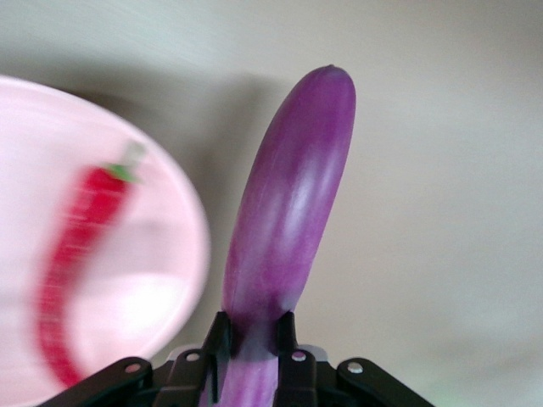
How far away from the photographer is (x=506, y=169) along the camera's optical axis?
0.368m

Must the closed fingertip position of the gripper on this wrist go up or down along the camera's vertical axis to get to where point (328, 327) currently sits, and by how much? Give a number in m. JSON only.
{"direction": "down", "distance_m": 0.064}

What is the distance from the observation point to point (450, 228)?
365 millimetres

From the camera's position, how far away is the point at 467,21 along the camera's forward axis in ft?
0.889

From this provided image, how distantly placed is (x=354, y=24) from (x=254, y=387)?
0.238 m

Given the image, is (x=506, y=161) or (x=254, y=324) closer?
(x=254, y=324)

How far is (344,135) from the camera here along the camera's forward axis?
133mm

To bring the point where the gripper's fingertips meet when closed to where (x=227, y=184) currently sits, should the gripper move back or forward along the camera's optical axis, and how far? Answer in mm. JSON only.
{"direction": "forward", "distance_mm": 75}

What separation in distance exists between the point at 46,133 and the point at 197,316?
17.2cm

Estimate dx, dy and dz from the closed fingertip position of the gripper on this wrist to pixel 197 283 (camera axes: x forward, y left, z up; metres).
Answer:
(0.060, 0.042, 0.010)

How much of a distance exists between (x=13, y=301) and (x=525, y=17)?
0.460m

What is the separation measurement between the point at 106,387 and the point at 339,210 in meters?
0.227

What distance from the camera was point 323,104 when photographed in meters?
0.127

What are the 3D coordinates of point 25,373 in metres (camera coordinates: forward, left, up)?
(0.217, 0.165, -0.110)

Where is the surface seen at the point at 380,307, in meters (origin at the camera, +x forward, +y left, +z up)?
(0.368, -0.119, -0.112)

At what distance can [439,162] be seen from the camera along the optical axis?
0.319m

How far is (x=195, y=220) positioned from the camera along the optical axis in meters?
0.208

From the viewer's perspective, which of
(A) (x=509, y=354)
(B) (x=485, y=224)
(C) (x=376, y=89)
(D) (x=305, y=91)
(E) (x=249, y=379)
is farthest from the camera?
(A) (x=509, y=354)

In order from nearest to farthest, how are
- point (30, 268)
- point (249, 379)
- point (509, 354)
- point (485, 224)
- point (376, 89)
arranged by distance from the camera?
1. point (249, 379)
2. point (30, 268)
3. point (376, 89)
4. point (485, 224)
5. point (509, 354)

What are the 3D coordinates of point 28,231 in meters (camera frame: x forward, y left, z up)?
(0.191, 0.144, -0.014)

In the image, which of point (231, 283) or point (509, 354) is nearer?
point (231, 283)

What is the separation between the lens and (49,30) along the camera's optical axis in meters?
0.167

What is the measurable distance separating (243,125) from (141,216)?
0.092m

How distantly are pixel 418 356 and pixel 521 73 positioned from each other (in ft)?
1.181

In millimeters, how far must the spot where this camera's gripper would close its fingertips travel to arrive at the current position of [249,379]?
22

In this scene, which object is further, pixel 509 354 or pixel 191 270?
pixel 509 354

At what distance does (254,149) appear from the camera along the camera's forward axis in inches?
9.32
